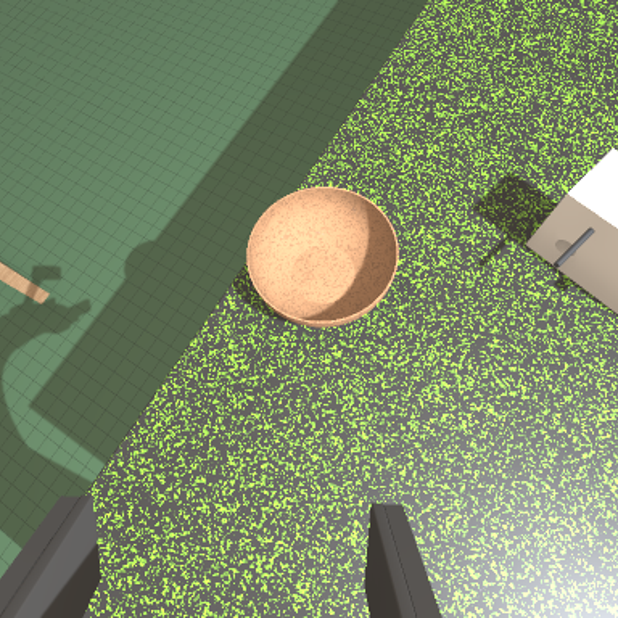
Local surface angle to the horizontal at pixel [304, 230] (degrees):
36
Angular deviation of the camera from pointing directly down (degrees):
20
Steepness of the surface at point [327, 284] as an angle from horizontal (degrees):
0
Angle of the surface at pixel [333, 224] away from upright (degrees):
50
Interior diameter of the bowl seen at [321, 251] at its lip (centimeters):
11.1
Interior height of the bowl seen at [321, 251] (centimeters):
4.2
